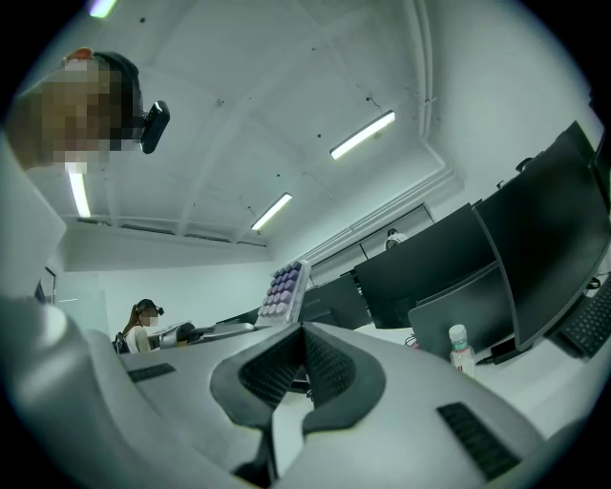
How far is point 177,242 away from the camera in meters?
2.547

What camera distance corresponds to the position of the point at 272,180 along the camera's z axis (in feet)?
8.903

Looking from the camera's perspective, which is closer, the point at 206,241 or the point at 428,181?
the point at 428,181

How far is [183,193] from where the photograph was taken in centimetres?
208.5

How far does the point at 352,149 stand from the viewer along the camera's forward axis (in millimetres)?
2512

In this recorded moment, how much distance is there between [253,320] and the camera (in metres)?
1.070

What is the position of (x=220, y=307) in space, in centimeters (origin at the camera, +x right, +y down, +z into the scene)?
(-174.1, 121.5, 254.7)

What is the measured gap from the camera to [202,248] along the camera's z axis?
297.4 centimetres

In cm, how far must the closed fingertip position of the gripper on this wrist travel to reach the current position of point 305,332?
1.5

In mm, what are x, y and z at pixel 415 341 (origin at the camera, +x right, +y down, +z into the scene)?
(471, 406, 464)

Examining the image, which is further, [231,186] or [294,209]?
[294,209]

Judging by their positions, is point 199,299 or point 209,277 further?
point 209,277

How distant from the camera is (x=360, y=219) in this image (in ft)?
9.432

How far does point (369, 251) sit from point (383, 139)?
253.6cm

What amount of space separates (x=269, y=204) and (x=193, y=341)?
341.0 cm

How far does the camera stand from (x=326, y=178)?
3.050 m

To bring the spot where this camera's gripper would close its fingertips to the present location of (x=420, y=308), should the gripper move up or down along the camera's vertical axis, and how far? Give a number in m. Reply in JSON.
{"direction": "down", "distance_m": 0.124}

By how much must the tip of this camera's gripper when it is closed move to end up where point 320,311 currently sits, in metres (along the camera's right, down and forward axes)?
(0.086, 0.309, 0.657)

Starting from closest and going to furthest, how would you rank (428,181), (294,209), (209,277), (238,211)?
1. (428,181)
2. (209,277)
3. (238,211)
4. (294,209)

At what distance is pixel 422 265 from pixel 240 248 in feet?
13.359

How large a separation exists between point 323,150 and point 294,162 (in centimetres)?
60.4

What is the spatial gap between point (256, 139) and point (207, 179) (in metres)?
1.089

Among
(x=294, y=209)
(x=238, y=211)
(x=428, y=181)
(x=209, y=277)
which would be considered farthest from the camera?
(x=294, y=209)

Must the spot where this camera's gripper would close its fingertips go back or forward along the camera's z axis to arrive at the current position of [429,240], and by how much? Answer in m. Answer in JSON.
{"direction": "forward", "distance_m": 0.354}

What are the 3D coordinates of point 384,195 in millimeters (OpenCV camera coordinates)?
(1637, -1085, 2710)

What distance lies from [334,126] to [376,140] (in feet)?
3.317

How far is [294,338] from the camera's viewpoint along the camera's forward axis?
9.4 centimetres
